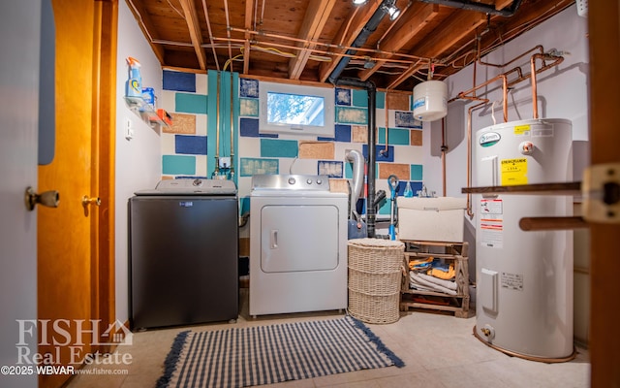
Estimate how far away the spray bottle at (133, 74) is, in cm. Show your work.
Endpoints: (133, 57), (133, 97)
True span ≈ 26.0 cm
Span in pixels = 97 − 57 = 40 px
Focal length ≈ 280 px
Distance = focal length × true span / span in pixels = 280 × 26.0 / 40 = 182.0 cm
